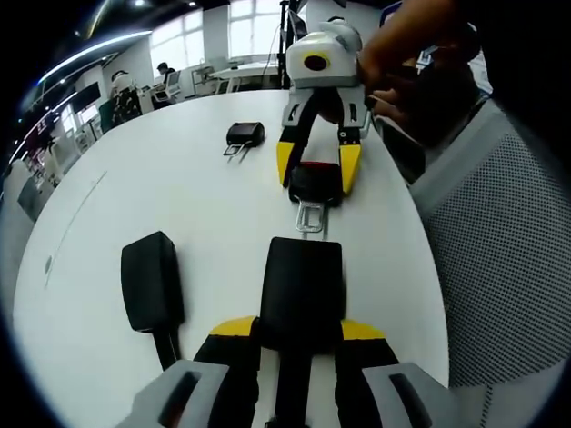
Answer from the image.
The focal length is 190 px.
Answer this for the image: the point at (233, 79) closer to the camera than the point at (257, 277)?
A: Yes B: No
B
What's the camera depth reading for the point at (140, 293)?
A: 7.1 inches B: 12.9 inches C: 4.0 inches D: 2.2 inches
C
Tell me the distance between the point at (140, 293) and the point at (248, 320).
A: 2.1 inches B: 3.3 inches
B
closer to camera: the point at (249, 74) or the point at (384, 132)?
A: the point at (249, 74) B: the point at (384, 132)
B
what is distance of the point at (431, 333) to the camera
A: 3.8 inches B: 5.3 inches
A
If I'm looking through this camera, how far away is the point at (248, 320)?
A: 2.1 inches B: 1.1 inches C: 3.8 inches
C
